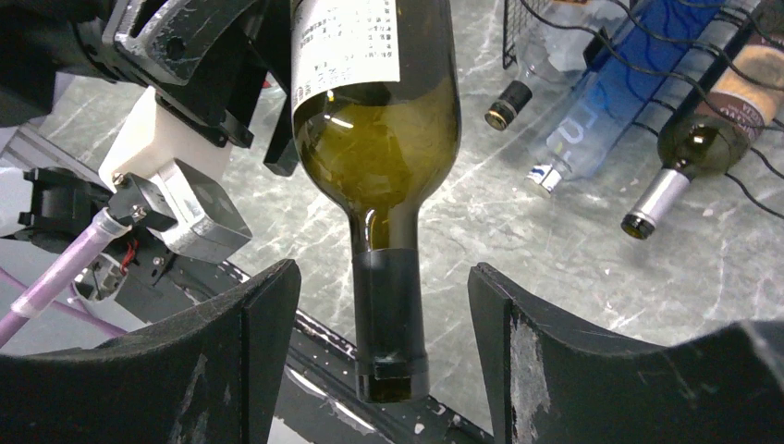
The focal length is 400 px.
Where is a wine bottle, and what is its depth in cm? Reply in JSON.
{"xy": [373, 74], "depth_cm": 14.8}
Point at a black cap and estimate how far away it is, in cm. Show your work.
Location: (515, 96)
Edge pixels: (491, 125), (525, 85)
Size in pixels = sqrt((525 - 491)^2 + (125 - 85)^2) = 52 px
True size ≈ 5.6 cm
Depth = focal length * true size / size in pixels = 400 * 5.6 / 52 = 43.1 cm
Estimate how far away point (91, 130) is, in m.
0.62
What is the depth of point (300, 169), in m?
0.53
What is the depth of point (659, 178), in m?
0.39
